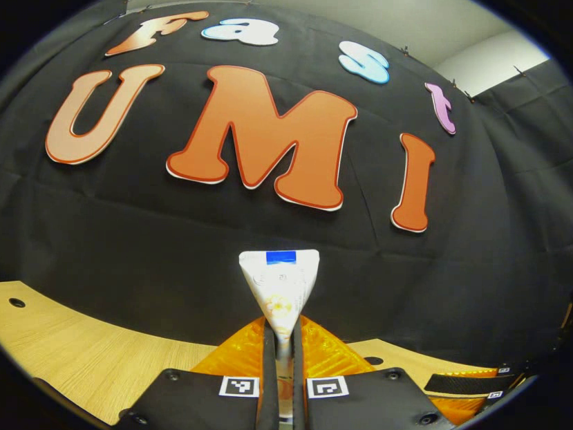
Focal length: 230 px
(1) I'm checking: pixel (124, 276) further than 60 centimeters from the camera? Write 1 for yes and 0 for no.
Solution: 0
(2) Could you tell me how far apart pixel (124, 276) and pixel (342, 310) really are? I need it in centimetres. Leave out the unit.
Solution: 50.8
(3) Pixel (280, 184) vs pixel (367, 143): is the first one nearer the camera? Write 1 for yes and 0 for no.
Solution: 1
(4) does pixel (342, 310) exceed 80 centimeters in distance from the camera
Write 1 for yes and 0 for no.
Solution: 0
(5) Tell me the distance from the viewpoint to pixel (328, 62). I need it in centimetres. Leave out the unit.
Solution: 49.0
